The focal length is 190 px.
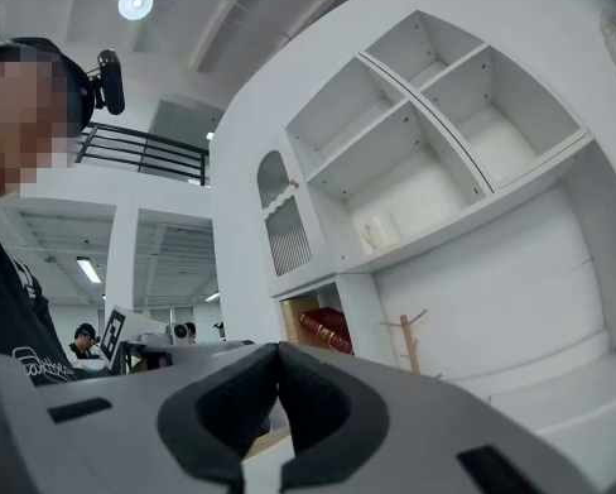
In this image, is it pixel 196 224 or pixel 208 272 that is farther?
pixel 208 272

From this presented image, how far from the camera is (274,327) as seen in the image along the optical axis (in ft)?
3.27

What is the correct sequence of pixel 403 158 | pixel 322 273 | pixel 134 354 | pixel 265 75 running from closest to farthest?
pixel 134 354 → pixel 322 273 → pixel 403 158 → pixel 265 75

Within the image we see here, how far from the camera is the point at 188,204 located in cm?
171.2

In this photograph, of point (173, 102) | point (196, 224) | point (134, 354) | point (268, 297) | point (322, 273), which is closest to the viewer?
point (134, 354)

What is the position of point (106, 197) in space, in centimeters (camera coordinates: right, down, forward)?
(-172.9, -45.2, 109.7)

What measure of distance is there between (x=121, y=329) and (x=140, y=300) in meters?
5.75

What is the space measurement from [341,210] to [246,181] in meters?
0.93

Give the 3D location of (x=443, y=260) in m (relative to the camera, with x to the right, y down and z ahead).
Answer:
(0.414, 0.040, 0.531)

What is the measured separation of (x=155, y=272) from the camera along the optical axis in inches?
111.12

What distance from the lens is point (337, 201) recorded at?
2.420ft

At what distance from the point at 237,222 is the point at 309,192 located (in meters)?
0.96

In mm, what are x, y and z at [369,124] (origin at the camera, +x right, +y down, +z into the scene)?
(269, -512, 724)

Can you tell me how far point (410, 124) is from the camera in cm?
47.9

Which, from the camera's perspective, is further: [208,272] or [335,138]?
[208,272]

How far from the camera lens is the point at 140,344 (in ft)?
0.41

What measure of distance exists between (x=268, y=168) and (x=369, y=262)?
0.56 metres

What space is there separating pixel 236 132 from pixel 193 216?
37.58 inches

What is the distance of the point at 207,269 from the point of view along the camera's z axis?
345.2 cm

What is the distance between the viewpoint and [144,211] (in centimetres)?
138.2

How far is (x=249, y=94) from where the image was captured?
154.5 centimetres

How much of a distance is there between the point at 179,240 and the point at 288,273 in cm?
233.2
